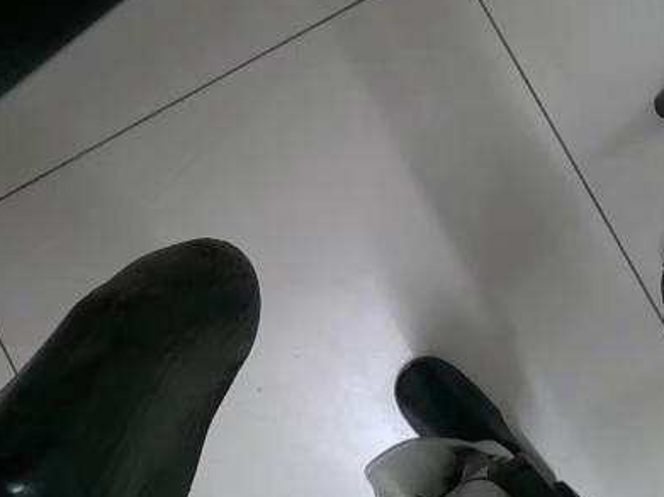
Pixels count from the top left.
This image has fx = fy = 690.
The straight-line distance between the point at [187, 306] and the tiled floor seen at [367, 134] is 0.577 meters.
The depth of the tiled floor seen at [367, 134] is 0.647 meters.
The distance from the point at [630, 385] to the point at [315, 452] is 0.293 meters.
